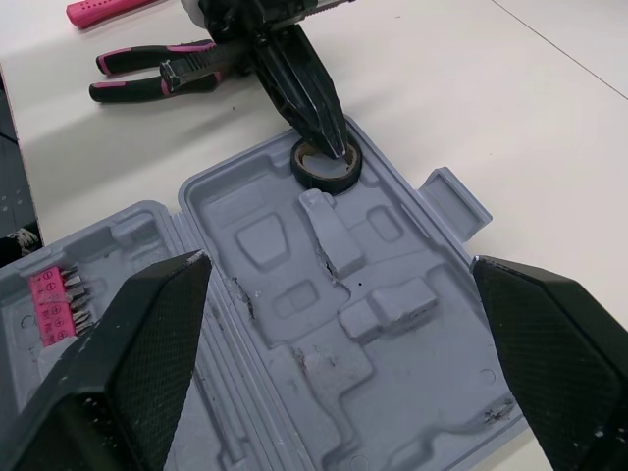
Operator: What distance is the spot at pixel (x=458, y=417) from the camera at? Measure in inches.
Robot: Around 7.0 inches.
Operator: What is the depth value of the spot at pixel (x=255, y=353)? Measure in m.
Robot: Around 0.183 metres.
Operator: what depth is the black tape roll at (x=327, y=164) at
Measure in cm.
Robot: Around 24.1 centimetres.
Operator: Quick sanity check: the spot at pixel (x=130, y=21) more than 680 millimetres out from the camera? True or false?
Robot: False.
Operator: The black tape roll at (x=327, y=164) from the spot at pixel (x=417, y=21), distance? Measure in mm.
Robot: Around 179 millimetres.
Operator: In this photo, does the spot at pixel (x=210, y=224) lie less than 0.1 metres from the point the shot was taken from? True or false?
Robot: False.
